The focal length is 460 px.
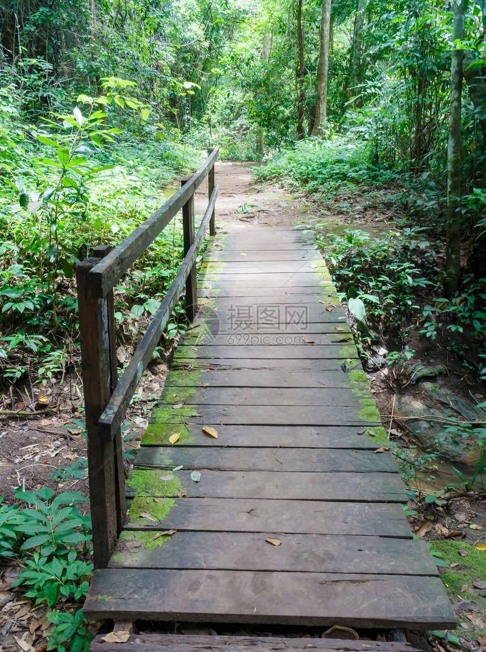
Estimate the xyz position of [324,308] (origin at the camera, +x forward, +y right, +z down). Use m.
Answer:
(4.58, 0.81, -0.17)

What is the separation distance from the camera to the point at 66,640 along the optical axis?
203cm

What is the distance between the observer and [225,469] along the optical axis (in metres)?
2.66

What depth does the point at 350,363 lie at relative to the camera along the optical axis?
3713 mm

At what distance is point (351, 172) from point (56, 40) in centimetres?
814

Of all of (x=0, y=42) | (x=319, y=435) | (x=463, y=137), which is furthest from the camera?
(x=0, y=42)

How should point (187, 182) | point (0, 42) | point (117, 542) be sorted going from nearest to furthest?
point (117, 542)
point (187, 182)
point (0, 42)

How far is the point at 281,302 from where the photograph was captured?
182 inches

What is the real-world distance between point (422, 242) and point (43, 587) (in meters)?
5.65

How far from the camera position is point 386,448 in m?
2.80

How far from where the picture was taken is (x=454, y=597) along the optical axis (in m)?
2.44

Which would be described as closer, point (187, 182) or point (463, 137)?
point (187, 182)

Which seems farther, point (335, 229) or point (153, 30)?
point (153, 30)

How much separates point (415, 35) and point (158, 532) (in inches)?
308

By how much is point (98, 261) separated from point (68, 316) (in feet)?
10.1

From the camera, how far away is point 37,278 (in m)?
4.71

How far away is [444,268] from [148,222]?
442cm

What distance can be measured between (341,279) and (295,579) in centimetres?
431

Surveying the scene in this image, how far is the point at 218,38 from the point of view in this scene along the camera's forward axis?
19656mm

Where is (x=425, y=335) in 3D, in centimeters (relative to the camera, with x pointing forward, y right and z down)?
(554, 220, 12)

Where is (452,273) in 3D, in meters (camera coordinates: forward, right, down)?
(5.52, 2.52, -0.63)

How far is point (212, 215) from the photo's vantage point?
6387mm

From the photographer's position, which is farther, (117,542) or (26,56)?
(26,56)
